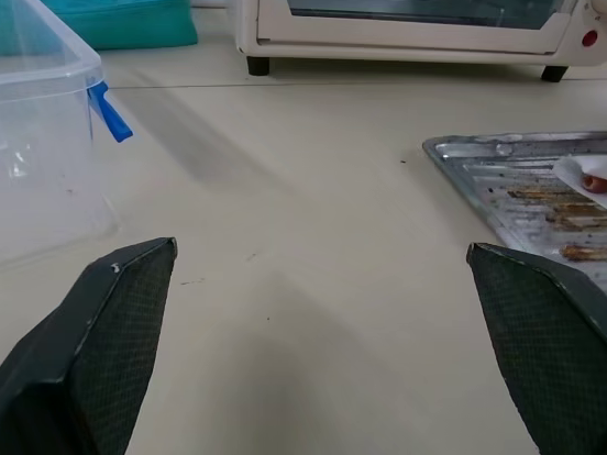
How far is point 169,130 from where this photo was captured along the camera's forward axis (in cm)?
26.9

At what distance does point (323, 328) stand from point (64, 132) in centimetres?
11.6

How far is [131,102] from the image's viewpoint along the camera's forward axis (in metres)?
0.298

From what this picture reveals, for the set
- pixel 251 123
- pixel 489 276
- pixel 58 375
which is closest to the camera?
pixel 58 375

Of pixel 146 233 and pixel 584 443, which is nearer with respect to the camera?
pixel 584 443

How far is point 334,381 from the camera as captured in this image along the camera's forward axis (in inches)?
5.27

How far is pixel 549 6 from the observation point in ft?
1.218

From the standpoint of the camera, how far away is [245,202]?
21.2cm

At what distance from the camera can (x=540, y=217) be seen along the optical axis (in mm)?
217

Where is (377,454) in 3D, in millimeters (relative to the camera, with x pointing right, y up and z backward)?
(20, -61, -116)

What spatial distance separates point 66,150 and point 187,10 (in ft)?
0.952

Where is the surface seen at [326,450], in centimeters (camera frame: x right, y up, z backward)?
(0.6, -6.1, -11.6)

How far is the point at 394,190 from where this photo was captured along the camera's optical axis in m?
0.232

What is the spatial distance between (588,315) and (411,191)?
17.1 centimetres

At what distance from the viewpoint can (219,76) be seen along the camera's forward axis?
1.151 feet

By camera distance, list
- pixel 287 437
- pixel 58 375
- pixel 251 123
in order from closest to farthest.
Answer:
pixel 58 375 < pixel 287 437 < pixel 251 123

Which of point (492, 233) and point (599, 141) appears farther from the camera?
point (599, 141)

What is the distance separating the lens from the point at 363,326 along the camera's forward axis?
15.3 cm

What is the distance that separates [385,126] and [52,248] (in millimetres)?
216

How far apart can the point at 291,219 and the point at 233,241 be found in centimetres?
3.1

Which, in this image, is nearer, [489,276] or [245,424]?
[489,276]

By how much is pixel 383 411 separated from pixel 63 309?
3.76 inches

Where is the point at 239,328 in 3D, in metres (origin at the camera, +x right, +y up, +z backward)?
(-0.022, -0.035, -0.149)
